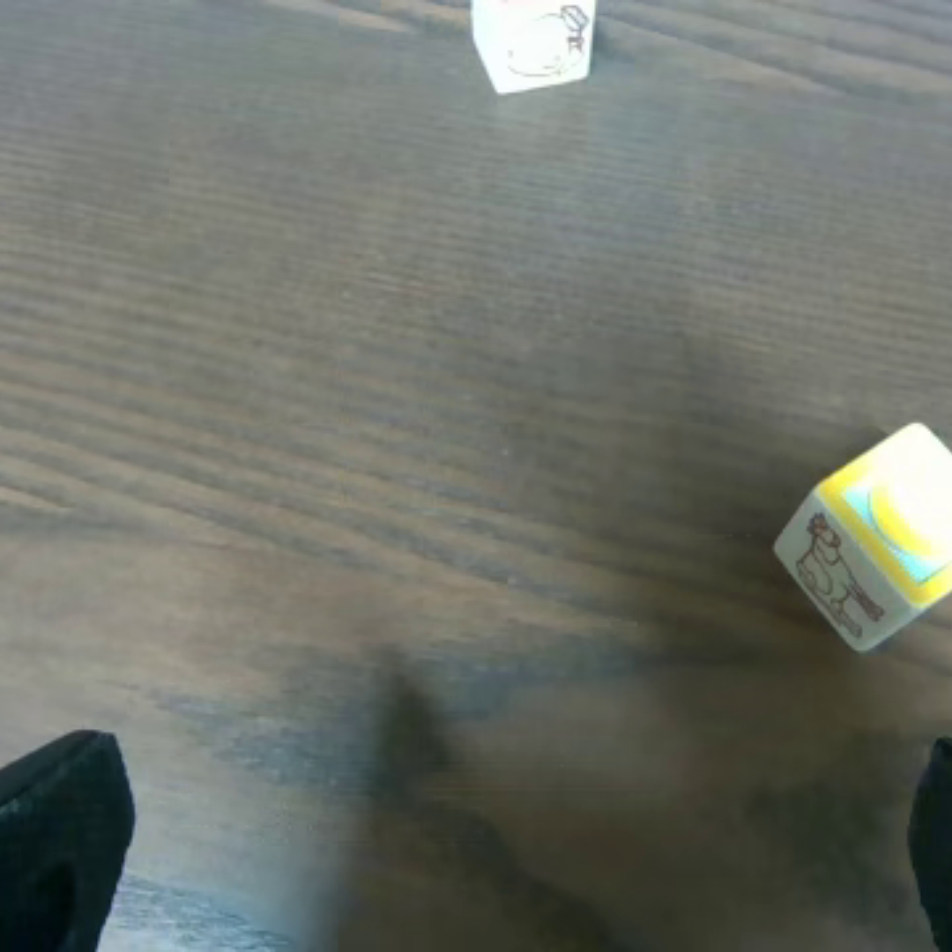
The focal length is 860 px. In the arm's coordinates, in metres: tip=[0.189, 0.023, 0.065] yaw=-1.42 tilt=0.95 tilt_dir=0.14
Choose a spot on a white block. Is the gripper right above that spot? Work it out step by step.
White block: pixel (897, 530)
Spot straight below the gripper: (498, 848)
Offset right in the picture ≈ 0.075 m
Offset up in the picture ≈ 0.053 m
Picture right, in the arm's axes = (cos(yaw), sin(yaw)) = (cos(-1.42), sin(-1.42)) = (0.150, -0.989)
Picture up, in the arm's axes = (-sin(yaw), cos(yaw)) = (0.989, 0.150)
Move = offset right × picture right + offset up × picture up = 0.075 × (0.150, -0.989) + 0.053 × (0.989, 0.150) = (0.064, -0.066) m
New position = tip + move = (0.189, 0.023) + (0.064, -0.066) = (0.253, -0.043) m
Distance to move = √(0.064² + (-0.066)²) = 0.092 m
Lined up (within 0.02 m)? 0.092 ≥ 0.02, so no
